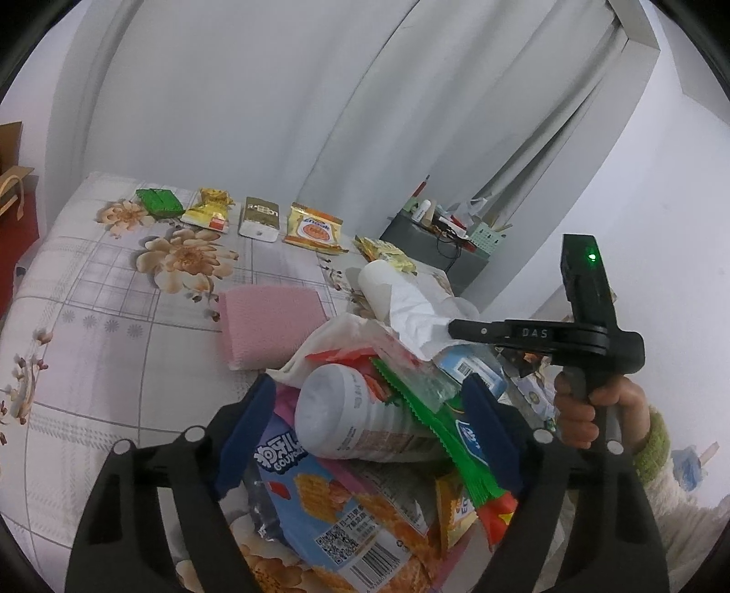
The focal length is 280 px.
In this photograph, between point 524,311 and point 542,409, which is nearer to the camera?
point 542,409

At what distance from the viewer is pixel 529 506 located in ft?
0.154

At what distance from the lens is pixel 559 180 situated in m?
1.104

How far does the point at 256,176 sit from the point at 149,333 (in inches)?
30.78

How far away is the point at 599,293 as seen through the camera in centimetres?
16.6

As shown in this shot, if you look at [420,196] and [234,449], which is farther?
[420,196]

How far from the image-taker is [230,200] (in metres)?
0.349

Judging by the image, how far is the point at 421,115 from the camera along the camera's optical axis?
0.806 metres

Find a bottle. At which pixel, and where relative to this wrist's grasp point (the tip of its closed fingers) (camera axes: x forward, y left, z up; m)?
[347,424], offset (0.021, 0.010, -0.033)

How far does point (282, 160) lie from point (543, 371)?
1.722 m

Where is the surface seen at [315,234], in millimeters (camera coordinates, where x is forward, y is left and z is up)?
(409, 74, 109)

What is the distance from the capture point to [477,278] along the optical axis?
4.918ft

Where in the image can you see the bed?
(91,319)

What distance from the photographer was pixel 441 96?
30.43 inches

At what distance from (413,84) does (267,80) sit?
0.467 meters

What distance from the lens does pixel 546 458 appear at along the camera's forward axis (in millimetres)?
60

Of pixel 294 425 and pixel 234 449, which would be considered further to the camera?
pixel 294 425

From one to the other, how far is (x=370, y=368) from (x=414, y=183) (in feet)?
3.304

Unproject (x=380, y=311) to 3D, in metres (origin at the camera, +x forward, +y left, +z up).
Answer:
(0.331, -0.019, -0.005)
